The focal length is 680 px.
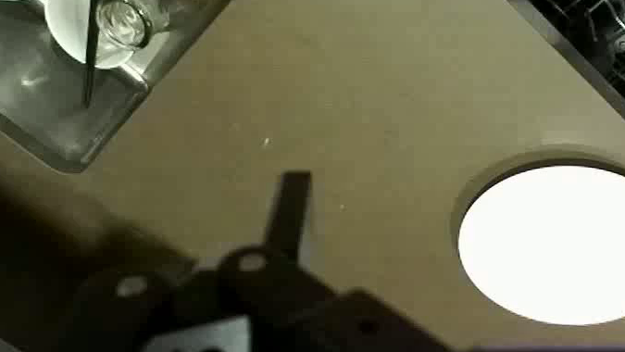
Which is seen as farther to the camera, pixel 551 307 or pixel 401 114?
pixel 551 307

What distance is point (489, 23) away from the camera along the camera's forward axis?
1.694 ft

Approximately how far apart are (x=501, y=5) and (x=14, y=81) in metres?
0.552

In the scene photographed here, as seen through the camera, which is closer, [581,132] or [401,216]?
[581,132]

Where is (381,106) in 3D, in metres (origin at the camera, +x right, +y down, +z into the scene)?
(0.061, -0.062, 0.596)

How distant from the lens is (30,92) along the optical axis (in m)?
0.789

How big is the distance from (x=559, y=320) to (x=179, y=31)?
498 millimetres

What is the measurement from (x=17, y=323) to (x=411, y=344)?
81.7cm

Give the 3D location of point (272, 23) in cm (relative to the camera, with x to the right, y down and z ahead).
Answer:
(-3.3, -12.9, 57.4)

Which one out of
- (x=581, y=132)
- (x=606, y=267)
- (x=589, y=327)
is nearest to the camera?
(x=581, y=132)

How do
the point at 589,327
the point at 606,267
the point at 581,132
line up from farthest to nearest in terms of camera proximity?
the point at 589,327 → the point at 606,267 → the point at 581,132

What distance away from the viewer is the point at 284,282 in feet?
0.372

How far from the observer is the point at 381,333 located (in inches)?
3.62

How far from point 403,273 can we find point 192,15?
0.355m

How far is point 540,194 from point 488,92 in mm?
116

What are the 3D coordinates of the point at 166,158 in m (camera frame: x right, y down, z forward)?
(-0.148, -0.018, 0.710)

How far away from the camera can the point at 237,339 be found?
116 mm

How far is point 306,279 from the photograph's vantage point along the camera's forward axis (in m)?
0.114

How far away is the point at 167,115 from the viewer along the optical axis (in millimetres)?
674

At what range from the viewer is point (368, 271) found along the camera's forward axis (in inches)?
28.82

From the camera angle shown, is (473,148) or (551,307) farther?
(551,307)

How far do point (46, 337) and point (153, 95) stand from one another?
1.137 ft

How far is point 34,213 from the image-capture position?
819 millimetres
